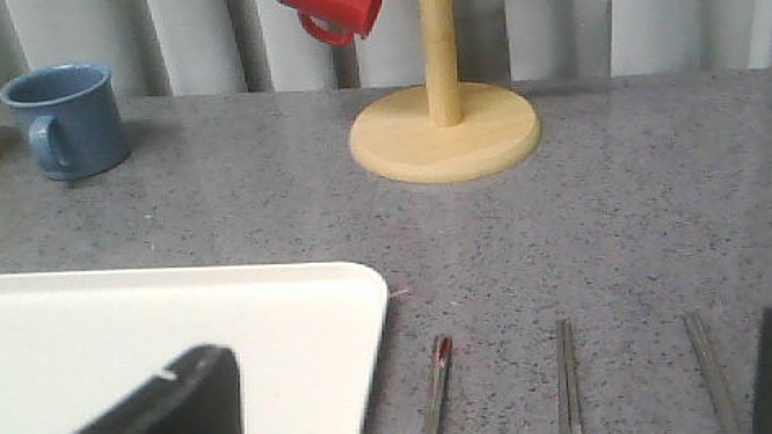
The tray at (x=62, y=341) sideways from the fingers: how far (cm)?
left: 23.9
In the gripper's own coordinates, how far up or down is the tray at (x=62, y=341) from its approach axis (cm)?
down: 17.0
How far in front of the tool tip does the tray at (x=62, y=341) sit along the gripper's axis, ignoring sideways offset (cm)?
28.5
